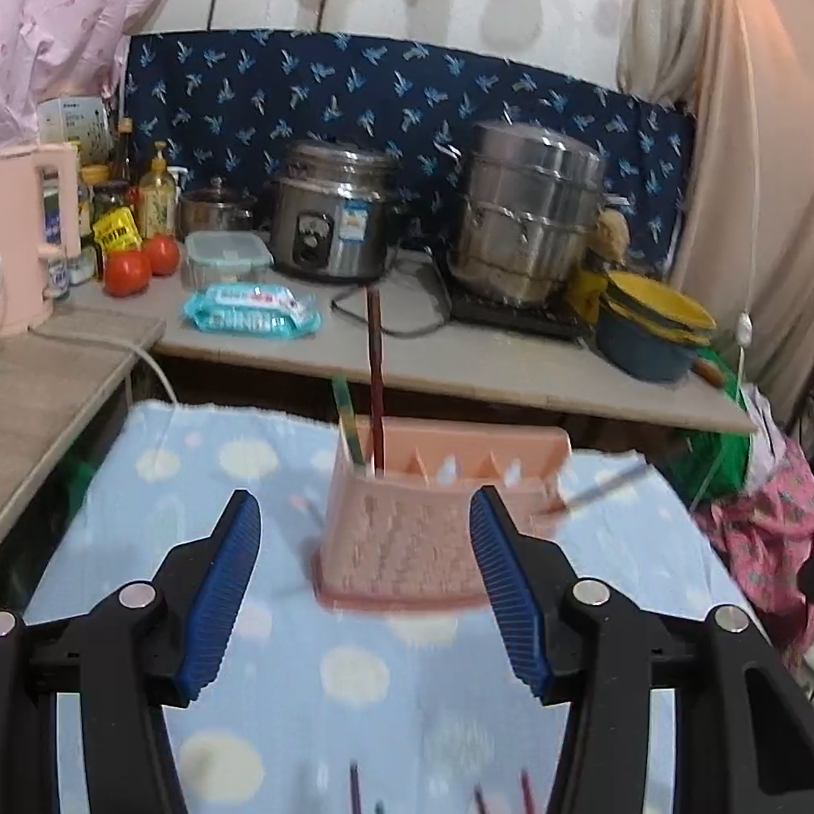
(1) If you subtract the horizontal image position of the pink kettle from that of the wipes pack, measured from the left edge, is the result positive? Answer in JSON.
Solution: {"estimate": "yes"}
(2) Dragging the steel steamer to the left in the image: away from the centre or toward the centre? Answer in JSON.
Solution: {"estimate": "toward the centre"}
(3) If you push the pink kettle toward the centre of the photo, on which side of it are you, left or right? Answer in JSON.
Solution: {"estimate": "left"}
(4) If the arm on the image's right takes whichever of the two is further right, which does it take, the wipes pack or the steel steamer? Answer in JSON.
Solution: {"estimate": "the steel steamer"}
